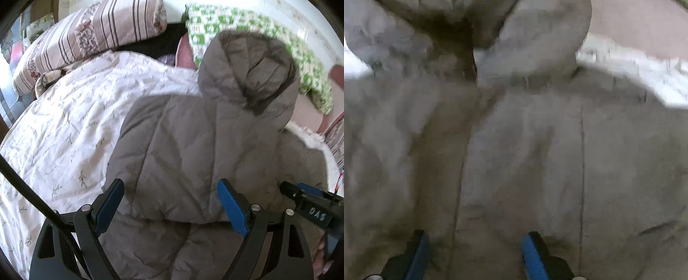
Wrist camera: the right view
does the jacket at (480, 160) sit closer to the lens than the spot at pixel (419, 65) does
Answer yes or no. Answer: yes
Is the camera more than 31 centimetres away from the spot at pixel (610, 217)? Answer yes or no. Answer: no
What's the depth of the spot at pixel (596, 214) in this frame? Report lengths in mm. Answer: It's about 135 millimetres away.
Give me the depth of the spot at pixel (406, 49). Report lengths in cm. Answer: The depth is 22.1 centimetres.
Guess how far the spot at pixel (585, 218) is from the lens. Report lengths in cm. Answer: It's roughly 13.3 centimetres from the lens.
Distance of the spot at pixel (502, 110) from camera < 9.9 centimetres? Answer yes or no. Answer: no
